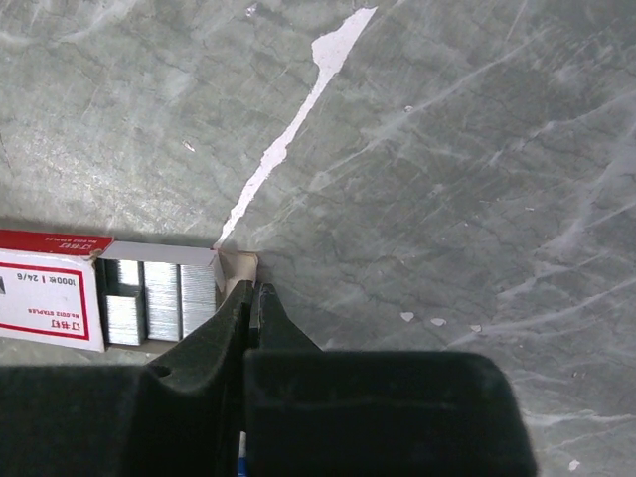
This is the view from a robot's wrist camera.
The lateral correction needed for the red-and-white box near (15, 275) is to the left.
